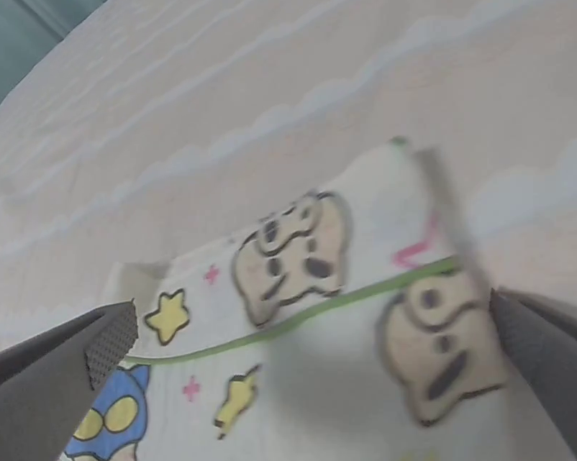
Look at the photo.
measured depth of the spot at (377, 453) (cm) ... 9
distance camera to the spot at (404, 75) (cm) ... 13
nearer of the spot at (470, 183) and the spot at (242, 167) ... spot at (470, 183)
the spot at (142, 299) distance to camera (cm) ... 16
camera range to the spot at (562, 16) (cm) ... 10
